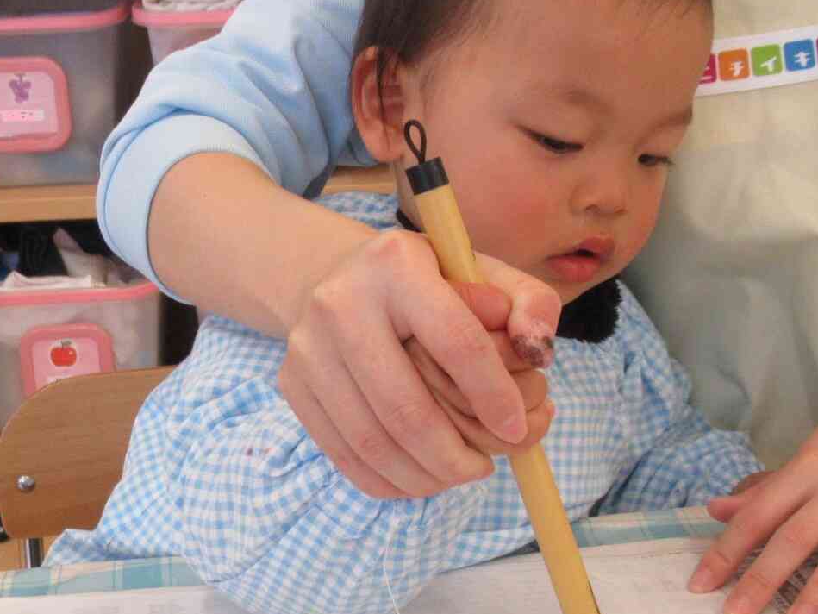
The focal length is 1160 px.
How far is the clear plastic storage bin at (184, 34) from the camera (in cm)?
164.8
